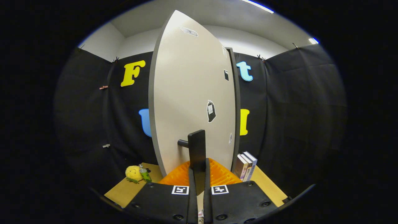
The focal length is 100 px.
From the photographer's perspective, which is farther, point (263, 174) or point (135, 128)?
point (135, 128)

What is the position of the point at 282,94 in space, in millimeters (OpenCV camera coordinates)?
(789, -247, 732)

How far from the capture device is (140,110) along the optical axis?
793 millimetres

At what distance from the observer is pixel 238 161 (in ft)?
1.828

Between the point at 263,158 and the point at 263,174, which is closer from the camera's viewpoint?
the point at 263,174

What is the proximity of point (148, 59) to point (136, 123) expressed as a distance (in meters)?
0.723

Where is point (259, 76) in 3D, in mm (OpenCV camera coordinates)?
(651, -517, 933)

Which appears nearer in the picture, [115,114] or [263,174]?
[263,174]

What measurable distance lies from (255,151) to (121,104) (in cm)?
155.8

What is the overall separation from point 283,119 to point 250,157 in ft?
1.912

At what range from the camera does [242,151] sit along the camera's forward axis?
1.001 metres

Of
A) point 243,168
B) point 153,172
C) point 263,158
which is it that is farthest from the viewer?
point 263,158

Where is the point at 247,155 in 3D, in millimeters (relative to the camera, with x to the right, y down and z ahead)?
(310, 302, 581)

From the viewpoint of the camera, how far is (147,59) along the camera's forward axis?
763mm

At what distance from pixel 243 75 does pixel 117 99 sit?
1.320 m

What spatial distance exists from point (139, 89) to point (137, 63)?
34.9cm

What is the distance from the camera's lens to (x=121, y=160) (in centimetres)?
75.6

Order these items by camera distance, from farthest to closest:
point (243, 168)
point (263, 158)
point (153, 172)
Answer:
point (263, 158)
point (153, 172)
point (243, 168)

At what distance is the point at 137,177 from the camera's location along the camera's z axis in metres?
0.510

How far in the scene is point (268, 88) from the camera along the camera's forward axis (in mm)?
913

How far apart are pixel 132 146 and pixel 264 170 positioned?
1489 millimetres

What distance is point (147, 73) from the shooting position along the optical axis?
778mm

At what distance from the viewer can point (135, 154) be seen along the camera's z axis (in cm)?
80.0
